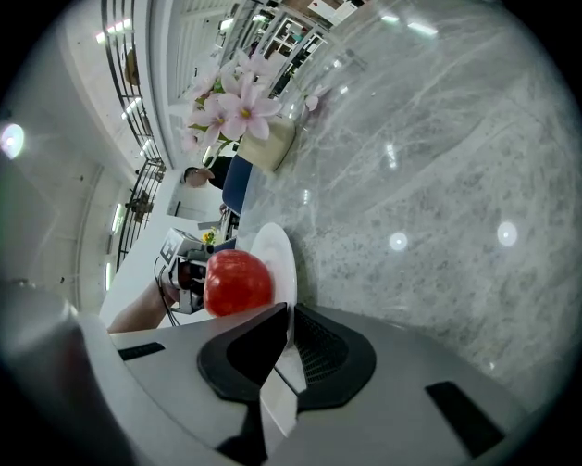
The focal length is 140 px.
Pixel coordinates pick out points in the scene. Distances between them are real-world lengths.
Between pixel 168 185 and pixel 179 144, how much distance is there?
4.245 ft

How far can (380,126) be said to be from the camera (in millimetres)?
75

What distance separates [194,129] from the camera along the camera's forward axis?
171mm

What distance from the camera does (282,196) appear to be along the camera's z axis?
0.20 m

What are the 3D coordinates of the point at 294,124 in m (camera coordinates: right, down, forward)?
(0.007, -0.193, 0.215)

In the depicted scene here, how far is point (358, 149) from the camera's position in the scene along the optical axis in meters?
0.09

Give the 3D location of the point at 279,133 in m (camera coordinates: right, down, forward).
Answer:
(-0.017, -0.153, 0.191)

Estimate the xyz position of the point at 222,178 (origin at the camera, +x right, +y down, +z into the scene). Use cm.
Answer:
(-75.2, -60.5, 140.1)

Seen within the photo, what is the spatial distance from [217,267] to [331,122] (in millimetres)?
200

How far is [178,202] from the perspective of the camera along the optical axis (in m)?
4.23

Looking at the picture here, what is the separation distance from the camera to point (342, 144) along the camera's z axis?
0.352 ft

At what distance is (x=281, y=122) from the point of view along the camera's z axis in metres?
0.19

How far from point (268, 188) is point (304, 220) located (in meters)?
0.16

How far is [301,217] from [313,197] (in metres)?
0.02

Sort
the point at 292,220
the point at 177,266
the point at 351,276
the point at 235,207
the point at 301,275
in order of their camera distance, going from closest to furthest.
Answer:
the point at 351,276, the point at 301,275, the point at 292,220, the point at 177,266, the point at 235,207

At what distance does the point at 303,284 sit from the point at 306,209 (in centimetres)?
7.2

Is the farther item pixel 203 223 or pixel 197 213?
pixel 197 213

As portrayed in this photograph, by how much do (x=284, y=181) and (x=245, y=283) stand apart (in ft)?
0.50

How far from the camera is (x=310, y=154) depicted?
0.15 m

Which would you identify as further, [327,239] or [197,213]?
[197,213]

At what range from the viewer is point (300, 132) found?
0.628ft

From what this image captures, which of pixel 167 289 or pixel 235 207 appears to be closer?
pixel 167 289

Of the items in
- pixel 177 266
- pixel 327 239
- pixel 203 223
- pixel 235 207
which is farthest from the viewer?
pixel 203 223
